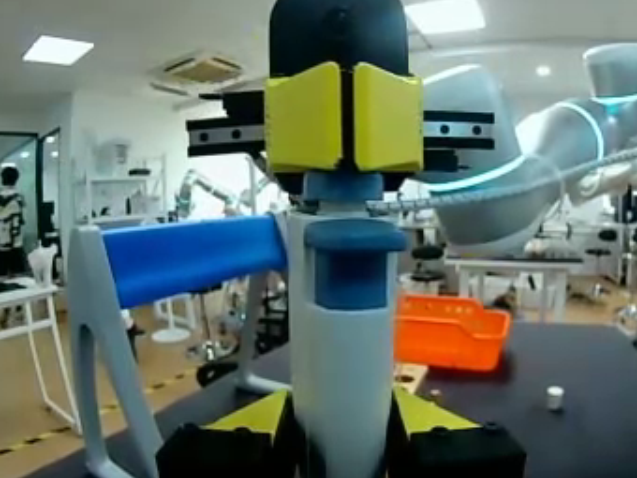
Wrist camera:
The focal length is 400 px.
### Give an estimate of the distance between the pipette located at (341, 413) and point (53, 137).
5.86 m

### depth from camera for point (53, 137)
4.45 m

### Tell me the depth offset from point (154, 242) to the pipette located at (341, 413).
-0.25 m

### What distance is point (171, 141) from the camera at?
5.30 m

